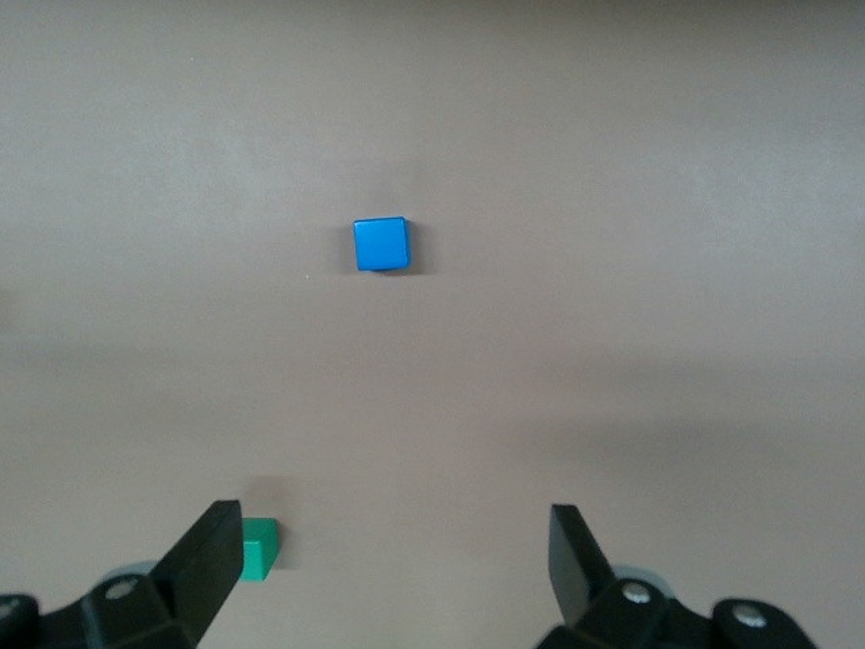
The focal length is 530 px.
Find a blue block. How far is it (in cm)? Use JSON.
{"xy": [383, 246], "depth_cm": 51.2}
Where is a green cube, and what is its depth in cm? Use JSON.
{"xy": [260, 530], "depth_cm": 59.6}
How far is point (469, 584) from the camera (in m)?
0.625
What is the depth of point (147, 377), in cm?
59.0
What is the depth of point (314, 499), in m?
0.611
